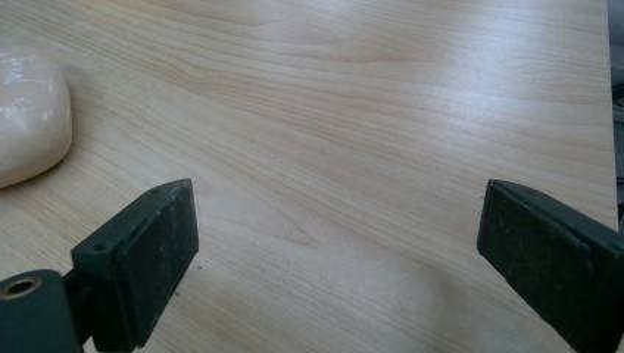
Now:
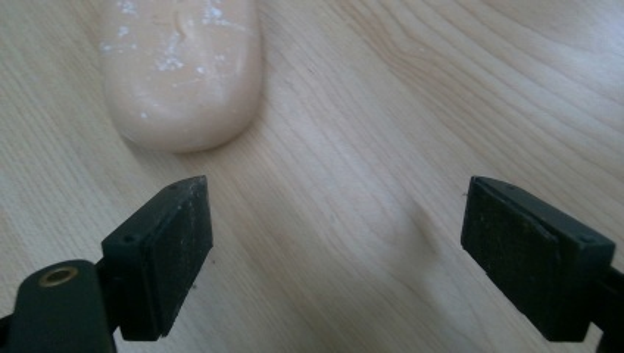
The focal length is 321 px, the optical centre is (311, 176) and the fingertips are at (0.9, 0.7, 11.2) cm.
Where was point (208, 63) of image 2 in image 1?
[8, 104]
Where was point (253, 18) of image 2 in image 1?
[57, 77]
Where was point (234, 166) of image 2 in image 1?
[64, 189]
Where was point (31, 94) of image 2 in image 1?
out of view
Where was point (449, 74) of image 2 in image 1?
[233, 80]
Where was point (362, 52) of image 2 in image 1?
[164, 86]
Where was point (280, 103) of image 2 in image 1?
[99, 134]
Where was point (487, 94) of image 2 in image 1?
[264, 82]
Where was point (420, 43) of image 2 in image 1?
[208, 70]
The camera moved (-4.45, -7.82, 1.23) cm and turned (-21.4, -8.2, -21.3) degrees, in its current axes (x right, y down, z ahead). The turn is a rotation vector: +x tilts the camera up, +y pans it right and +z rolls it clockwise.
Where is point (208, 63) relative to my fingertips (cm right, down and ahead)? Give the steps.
Match in image 1: (8, 104)
Lens distortion: small
Corrected for the turn = (8, 104) rotated by (21.4, 8.2, 21.3) degrees = (100, -138)
Disparity in y = -138 - 63 = -201 px
Pixels from centre = -138 - 176 = -314 px
Depth = (focal length * move down - pixels from centre * move ahead) / disparity = (321 * (-7.82) - (-314) * 1.23) / (-201) = (-2510.22 - (-386.22)) / (-201) = -2124 / (-201) = 10.6 cm
Right of the camera = (x - centre x) * depth / focal length = (208 - 311) * 10.6 / 321 = -3.4 cm
Down from the camera = (y - centre y) * depth / focal length = (63 - 176) * 10.6 / 321 = -3.7 cm
From the fingertips = (right, down, depth) - fingertips = (-3.4, -3.7, 10.6) - (0.9, 0.7, 11.2) = (-4.3, -4.4, -0.6) cm
Is that point where the fingertips would close? no
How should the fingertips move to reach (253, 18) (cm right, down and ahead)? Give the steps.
Match in image 1: (57, 77)
Lens distortion: small
Corrected for the turn = (57, 77) rotated by (21.4, 8.2, 21.3) degrees = (152, -159)
Disparity in y = -159 - 18 = -177 px
Pixels from centre = -159 - 176 = -335 px
Depth = (focal length * move down - pixels from centre * move ahead) / disparity = (321 * (-7.82) - (-335) * 1.23) / (-177) = (-2510.22 - (-412.05)) / (-177) = -2098.17 / (-177) = 11.9 cm
Right of the camera = (x - centre x) * depth / focal length = (253 - 311) * 11.9 / 321 = -2.2 cm
Down from the camera = (y - centre y) * depth / focal length = (18 - 176) * 11.9 / 321 = -5.9 cm
From the fingertips = (right, down, depth) - fingertips = (-2.2, -5.9, 11.9) - (0.9, 0.7, 11.2) = (-3.1, -6.6, 0.7) cm
Is that point where the fingertips would close? no
